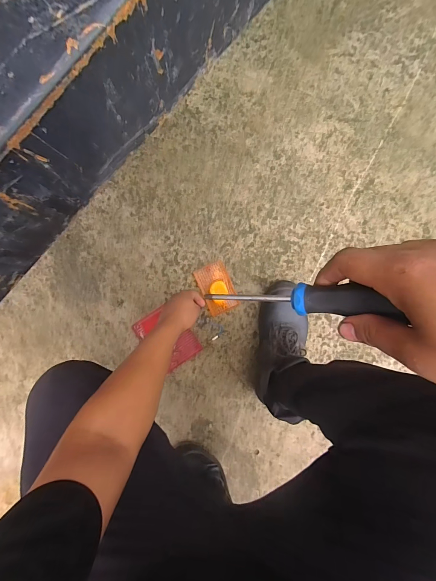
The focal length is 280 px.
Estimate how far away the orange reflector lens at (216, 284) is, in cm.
68.7
